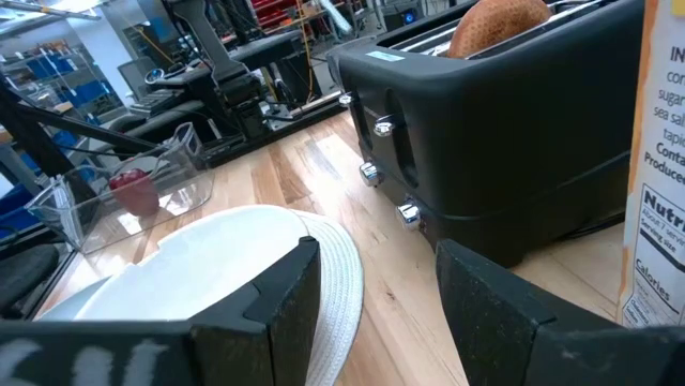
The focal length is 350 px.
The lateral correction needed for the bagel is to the right.
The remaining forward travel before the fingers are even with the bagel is 9 in.
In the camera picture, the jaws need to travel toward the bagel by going up.
